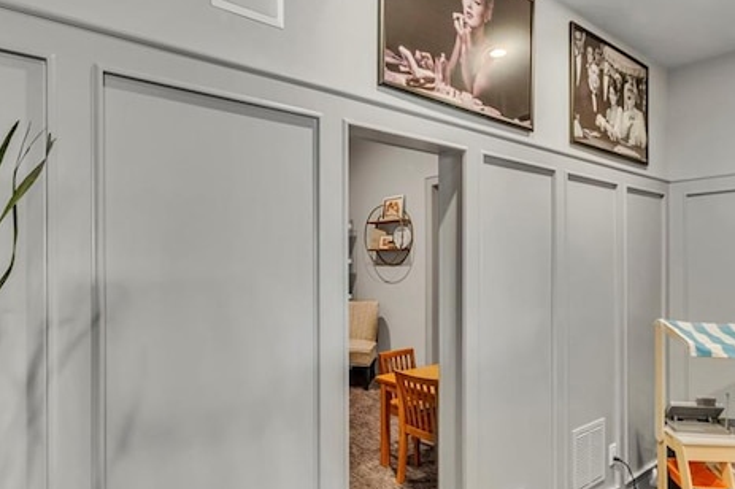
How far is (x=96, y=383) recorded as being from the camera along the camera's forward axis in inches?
48.9

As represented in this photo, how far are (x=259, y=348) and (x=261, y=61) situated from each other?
0.89m

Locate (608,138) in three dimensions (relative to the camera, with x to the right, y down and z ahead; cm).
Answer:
(144, -63, 291)

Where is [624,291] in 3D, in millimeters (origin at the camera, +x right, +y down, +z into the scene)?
(1601, 294, 2981)

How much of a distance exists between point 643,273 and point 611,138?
95 centimetres

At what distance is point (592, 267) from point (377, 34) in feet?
6.00

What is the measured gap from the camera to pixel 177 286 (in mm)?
1376

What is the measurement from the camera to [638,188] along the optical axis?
10.4ft

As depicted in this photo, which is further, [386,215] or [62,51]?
[386,215]

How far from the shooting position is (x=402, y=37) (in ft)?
6.28

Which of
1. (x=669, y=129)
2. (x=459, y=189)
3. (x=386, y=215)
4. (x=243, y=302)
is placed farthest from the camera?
(x=386, y=215)

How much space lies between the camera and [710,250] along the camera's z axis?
3.25 meters

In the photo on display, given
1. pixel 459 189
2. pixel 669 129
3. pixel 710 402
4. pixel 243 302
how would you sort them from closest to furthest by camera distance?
pixel 243 302 → pixel 459 189 → pixel 710 402 → pixel 669 129

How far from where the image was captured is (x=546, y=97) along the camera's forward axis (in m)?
2.53

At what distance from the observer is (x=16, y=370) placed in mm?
1153

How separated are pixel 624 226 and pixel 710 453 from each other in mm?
1323

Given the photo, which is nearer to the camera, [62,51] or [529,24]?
[62,51]

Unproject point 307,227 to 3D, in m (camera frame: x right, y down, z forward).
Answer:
(-0.20, -0.05, 1.64)

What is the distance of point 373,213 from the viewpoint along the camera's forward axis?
202 inches

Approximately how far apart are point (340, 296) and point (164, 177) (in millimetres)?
674

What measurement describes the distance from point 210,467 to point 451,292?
121 cm

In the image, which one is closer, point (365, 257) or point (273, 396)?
point (273, 396)

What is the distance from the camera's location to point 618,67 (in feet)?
9.85
